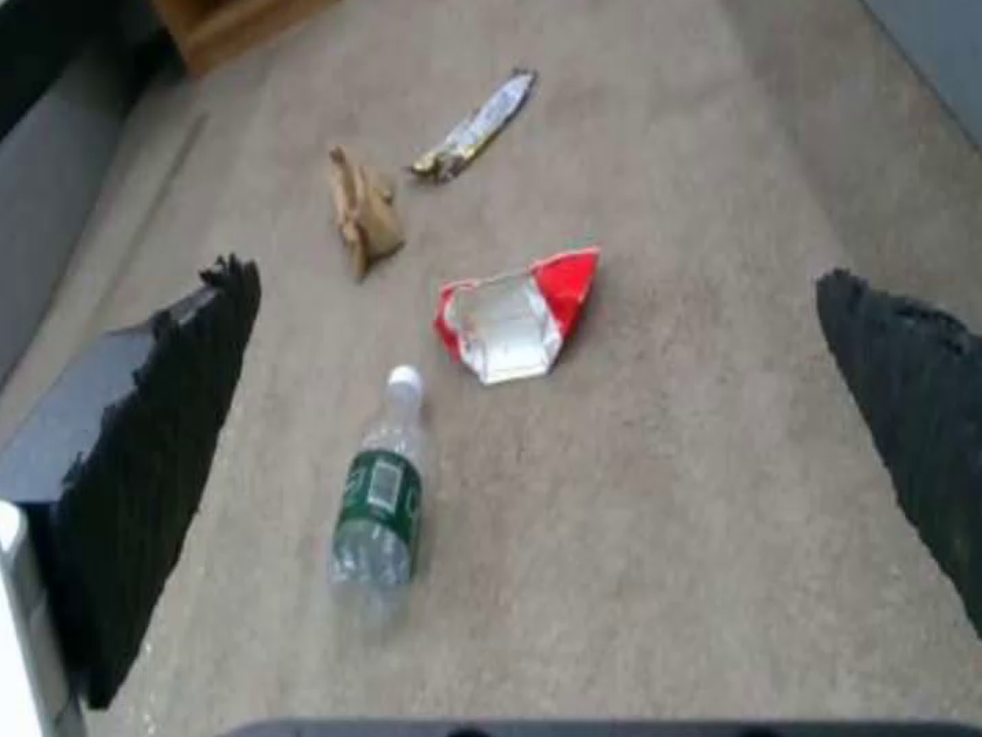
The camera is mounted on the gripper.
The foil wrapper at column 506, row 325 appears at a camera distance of 59 centimeters.
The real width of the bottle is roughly 6 centimeters.
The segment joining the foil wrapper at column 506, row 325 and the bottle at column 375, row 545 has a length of 19 centimeters.
